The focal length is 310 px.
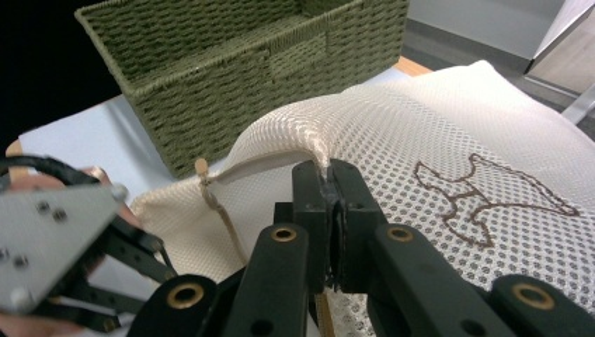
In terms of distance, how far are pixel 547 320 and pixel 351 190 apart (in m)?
0.05

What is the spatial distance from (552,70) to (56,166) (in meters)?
1.88

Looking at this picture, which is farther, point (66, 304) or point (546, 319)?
point (66, 304)

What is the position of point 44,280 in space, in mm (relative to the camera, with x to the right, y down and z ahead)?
(-102, 45, 122)

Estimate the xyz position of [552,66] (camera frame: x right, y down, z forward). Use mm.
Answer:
(1209, -481, 1435)

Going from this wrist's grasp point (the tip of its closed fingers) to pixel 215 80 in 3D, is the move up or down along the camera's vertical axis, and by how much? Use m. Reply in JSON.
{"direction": "up", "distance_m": 0.094}

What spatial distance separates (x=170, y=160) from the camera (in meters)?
0.33

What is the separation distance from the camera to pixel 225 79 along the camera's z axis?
0.31 metres

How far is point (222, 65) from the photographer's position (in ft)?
0.98

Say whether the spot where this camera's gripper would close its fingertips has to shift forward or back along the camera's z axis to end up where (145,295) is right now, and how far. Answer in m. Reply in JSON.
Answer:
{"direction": "forward", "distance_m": 0.163}

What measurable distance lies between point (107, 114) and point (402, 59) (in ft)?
1.47

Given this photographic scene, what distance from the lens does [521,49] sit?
4.713ft

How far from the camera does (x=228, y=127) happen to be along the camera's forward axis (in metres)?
0.35

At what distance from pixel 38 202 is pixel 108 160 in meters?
0.29

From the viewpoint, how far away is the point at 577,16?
1.48 meters

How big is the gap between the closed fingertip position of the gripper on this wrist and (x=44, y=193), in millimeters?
118

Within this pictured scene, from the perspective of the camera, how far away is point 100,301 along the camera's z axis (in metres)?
0.17

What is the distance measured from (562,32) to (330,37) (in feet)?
5.70

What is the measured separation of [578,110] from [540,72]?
29.9 cm

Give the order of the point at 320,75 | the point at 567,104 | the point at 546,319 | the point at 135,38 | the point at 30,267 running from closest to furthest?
the point at 546,319 < the point at 30,267 < the point at 320,75 < the point at 135,38 < the point at 567,104

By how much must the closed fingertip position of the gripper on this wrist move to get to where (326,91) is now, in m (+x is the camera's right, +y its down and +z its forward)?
(0.029, -0.106, 0.286)

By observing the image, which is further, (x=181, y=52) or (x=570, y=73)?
(x=570, y=73)

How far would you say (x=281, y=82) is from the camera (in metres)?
0.35

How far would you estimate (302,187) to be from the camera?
0.09m

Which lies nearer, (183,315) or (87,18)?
(183,315)

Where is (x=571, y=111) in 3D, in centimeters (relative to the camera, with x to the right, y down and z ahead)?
(110.3, -22.7, 121.6)

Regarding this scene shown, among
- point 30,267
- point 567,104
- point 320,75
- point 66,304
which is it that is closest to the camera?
point 30,267
